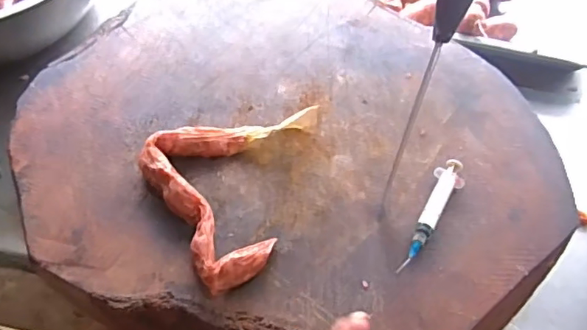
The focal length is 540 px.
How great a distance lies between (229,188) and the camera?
0.434m

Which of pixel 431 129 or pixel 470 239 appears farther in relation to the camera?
pixel 431 129

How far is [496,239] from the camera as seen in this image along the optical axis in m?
0.428

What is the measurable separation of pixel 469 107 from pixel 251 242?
0.797 feet

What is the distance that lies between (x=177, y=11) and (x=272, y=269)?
283 mm

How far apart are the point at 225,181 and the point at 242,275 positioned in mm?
85

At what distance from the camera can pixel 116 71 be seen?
1.599 feet

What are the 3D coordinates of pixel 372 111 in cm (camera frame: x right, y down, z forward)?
(7.3, -4.9, 49.3)

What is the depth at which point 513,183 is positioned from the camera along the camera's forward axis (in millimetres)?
459

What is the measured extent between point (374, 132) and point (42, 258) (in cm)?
28.8

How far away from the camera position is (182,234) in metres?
0.408

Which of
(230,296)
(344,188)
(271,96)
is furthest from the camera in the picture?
(271,96)

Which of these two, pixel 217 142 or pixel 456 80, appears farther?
pixel 456 80

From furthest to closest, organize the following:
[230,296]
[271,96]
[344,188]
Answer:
[271,96], [344,188], [230,296]

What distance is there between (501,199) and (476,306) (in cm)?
10.1

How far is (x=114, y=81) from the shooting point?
482 mm

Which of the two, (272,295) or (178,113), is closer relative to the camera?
(272,295)

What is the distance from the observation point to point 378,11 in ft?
1.858

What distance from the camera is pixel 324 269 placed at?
1.323 feet

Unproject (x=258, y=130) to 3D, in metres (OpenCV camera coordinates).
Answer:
(-0.030, -0.030, 0.451)

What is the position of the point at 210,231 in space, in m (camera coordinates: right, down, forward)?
(-0.061, 0.049, 0.391)

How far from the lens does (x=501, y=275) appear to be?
0.410 m

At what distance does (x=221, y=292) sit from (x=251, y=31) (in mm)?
264
